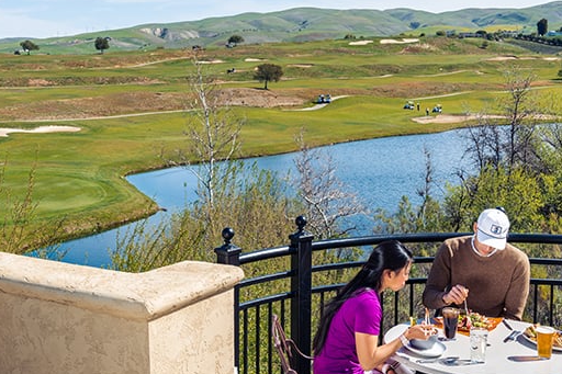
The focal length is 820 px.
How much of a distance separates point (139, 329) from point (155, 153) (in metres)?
52.1

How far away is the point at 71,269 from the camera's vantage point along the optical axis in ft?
15.5

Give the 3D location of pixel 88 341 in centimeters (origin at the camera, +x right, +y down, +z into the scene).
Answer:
(-105, 85, 445)

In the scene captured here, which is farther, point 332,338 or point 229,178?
point 229,178

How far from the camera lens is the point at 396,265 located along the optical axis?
452cm

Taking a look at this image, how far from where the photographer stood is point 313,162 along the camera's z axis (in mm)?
49629

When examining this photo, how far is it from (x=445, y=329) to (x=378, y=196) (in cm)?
3743

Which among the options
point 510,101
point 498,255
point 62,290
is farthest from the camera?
point 510,101

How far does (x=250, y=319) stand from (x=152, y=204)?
2640 cm

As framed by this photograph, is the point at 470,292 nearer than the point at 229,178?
Yes

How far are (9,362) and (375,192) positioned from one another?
39.1 meters

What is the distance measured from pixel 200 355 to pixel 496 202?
29769 millimetres

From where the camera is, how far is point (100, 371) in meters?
4.44

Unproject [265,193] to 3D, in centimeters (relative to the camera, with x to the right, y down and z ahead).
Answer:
(-46, 19, 2350)

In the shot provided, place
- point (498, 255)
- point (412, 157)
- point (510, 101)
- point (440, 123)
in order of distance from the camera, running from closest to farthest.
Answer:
point (498, 255), point (510, 101), point (412, 157), point (440, 123)

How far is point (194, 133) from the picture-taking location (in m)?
38.5

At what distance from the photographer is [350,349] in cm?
463

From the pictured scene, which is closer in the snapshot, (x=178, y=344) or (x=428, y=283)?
(x=178, y=344)

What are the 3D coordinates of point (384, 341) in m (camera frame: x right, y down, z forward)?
(0.65, 0.97, 5.14)

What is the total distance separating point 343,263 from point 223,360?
4.01 feet

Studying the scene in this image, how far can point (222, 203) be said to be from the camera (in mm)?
20686

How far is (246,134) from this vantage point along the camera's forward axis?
65317 millimetres

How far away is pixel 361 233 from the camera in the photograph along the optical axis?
114 feet
